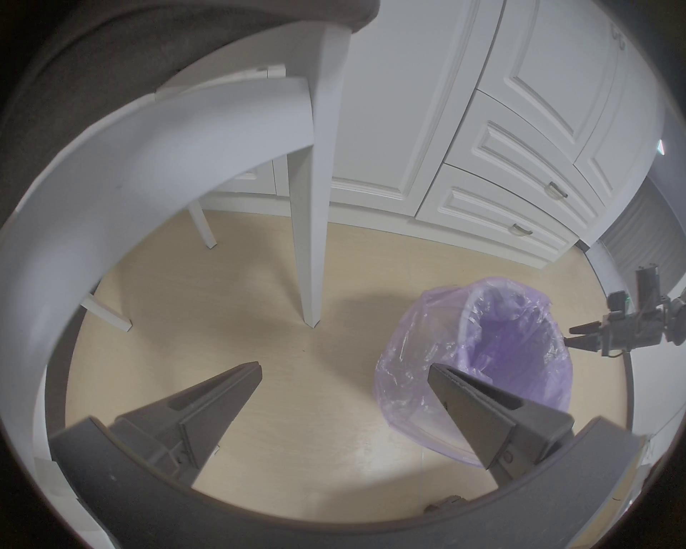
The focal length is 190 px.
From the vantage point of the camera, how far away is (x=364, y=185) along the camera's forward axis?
444 mm

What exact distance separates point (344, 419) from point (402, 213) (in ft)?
1.718

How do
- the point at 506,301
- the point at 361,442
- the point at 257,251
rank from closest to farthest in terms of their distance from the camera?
1. the point at 506,301
2. the point at 361,442
3. the point at 257,251

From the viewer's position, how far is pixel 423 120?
0.290 m

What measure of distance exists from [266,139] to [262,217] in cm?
54.1

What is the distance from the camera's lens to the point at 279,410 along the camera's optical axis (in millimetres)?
287

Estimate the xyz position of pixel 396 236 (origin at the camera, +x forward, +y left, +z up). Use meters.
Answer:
(0.580, -0.177, 0.127)

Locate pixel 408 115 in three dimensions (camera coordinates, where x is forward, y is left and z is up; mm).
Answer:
(288, -135, 322)

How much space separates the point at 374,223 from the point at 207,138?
1.787 feet

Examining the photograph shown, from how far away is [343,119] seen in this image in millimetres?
310

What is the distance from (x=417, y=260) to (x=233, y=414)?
1.825 feet

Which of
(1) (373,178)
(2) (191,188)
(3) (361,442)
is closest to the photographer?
(2) (191,188)

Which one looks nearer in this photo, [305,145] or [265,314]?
[305,145]

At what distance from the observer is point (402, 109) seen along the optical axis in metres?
0.279

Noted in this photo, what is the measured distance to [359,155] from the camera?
378mm

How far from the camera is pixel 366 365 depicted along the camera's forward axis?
1.171ft

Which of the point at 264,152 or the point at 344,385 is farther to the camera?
the point at 344,385

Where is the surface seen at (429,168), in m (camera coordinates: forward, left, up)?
(0.379, -0.209, 0.256)

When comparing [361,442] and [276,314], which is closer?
[361,442]

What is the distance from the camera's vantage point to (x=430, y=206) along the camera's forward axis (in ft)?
1.533

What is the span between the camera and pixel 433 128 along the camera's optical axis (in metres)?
0.301

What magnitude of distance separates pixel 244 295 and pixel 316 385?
0.841 feet

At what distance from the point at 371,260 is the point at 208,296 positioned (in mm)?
432
